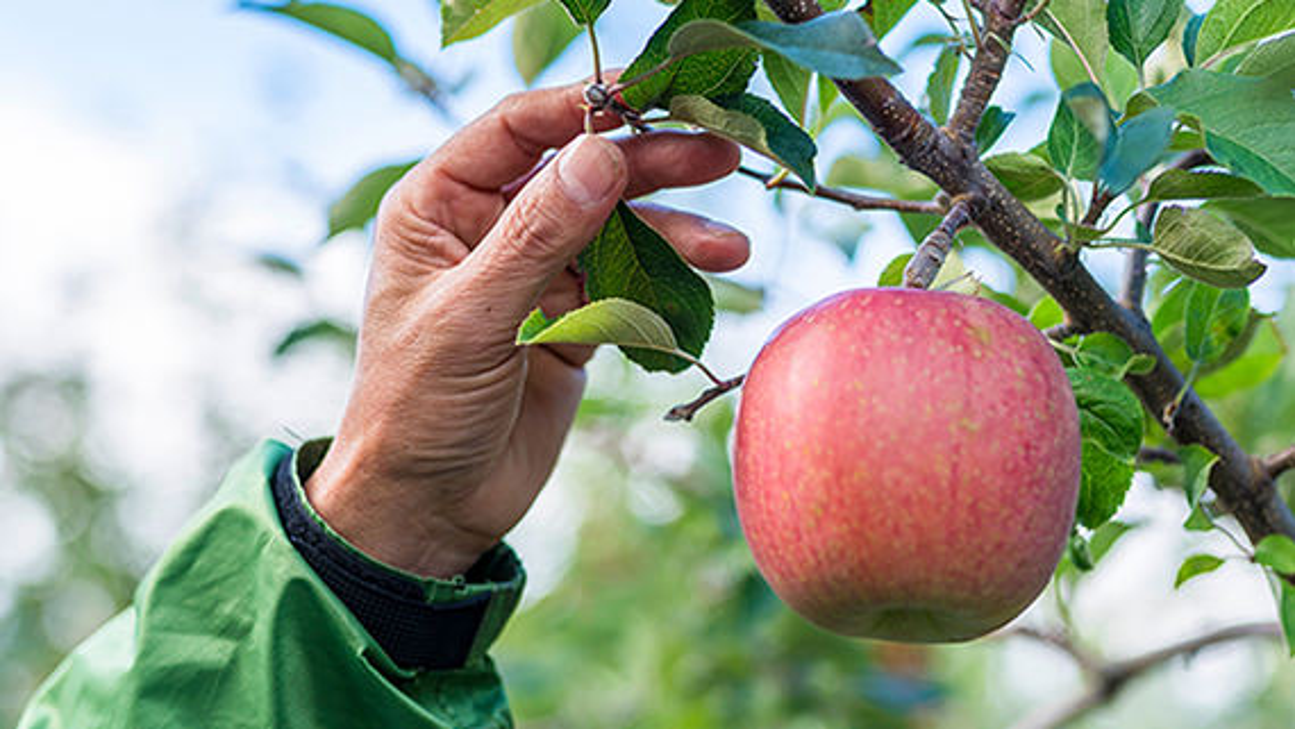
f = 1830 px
Determine the physical width of the red apple. (Unit: millimeters) -> 83 mm, roughly.
What's the length of the vector from the red apple seen at [907, 462] to the green leaf seen at [794, 44], in millimeters? -> Close to 100 mm.
I need the actual distance from the brown branch seen at [848, 196] to the sleeve cuff seen at [400, 593], not the on-screen one. (Unit: millimeters) -> 207 mm or so.
Can you see whether the brown branch seen at [848, 196] or the red apple is farther from the camera? -> Looks like the brown branch.
